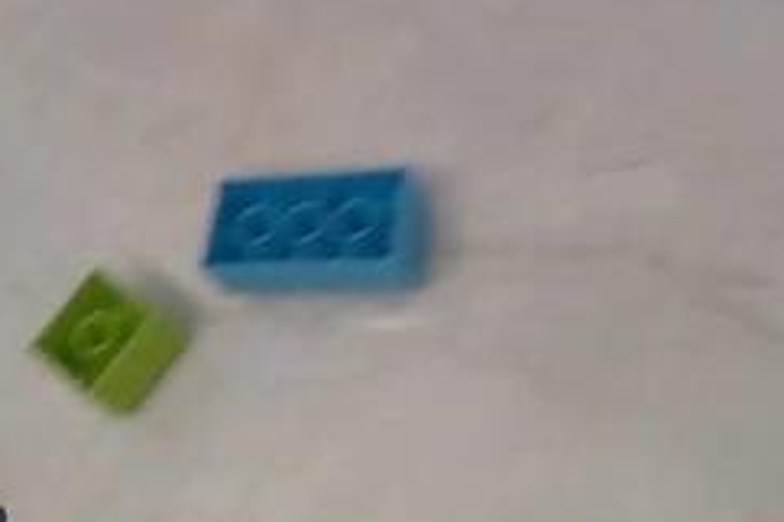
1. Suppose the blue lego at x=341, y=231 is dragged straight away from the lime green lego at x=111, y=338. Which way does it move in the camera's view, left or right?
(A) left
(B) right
(B) right
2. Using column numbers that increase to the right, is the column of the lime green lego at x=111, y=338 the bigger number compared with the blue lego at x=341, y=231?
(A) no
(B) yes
(A) no
